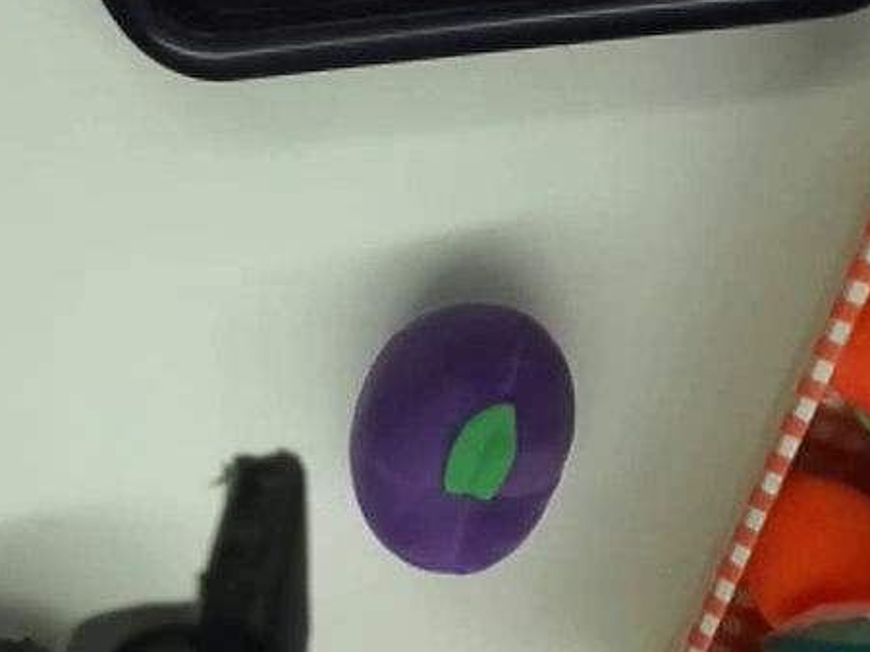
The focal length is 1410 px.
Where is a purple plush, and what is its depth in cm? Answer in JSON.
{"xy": [465, 396], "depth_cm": 39.7}
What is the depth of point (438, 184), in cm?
44.3
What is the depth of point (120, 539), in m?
0.491
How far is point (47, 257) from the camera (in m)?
0.465
